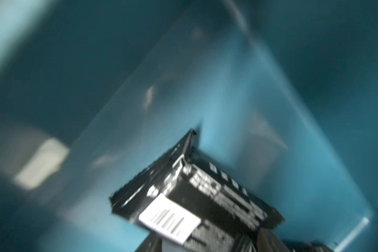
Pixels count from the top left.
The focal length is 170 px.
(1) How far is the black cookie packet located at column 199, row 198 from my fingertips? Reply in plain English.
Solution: Distance from the fingertips to the black cookie packet located at column 199, row 198: 2.4cm.
